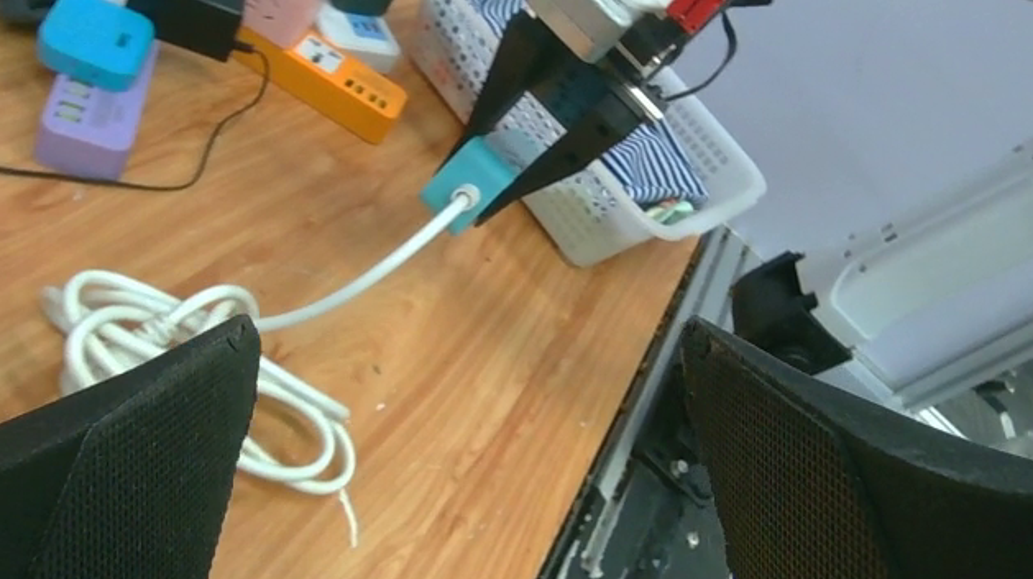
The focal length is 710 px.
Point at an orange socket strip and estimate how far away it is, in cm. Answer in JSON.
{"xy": [332, 82], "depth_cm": 55.8}
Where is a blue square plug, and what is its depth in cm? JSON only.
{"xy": [96, 33], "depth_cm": 43.3}
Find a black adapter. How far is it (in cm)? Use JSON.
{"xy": [192, 4], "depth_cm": 46.5}
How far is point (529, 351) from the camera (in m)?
0.54
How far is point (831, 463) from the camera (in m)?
0.08
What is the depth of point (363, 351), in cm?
45.5
